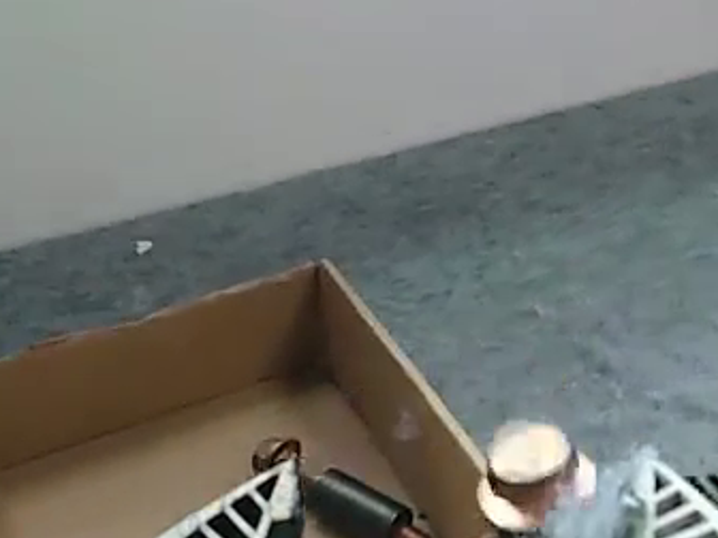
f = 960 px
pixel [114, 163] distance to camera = 50.2 cm
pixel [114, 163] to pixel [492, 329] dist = 21.7 cm
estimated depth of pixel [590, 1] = 55.5 cm
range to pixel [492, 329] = 42.2 cm
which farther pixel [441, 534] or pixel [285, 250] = Pixel [285, 250]
